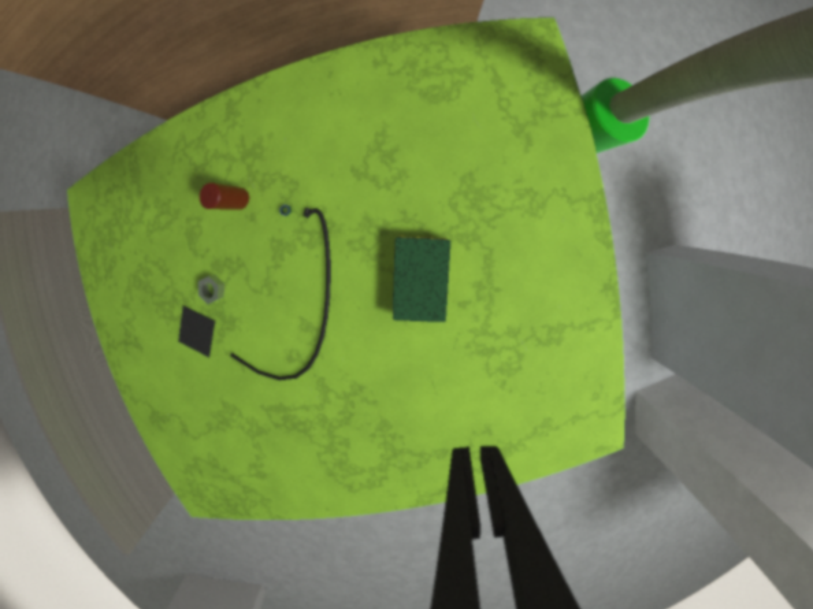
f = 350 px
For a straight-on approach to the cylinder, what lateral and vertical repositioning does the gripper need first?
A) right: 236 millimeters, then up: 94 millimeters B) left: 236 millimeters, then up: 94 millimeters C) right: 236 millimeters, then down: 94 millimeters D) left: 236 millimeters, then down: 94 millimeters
B) left: 236 millimeters, then up: 94 millimeters
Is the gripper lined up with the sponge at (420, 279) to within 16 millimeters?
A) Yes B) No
B) No
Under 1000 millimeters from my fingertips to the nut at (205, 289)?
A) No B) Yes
B) Yes
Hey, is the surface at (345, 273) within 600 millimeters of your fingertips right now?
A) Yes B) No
A) Yes
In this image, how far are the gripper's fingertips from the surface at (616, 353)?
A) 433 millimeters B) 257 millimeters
A) 433 millimeters
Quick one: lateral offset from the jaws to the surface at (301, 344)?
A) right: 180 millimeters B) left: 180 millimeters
B) left: 180 millimeters
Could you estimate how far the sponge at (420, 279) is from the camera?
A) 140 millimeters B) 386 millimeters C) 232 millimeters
B) 386 millimeters
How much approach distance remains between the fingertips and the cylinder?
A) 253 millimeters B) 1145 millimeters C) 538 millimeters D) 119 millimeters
A) 253 millimeters
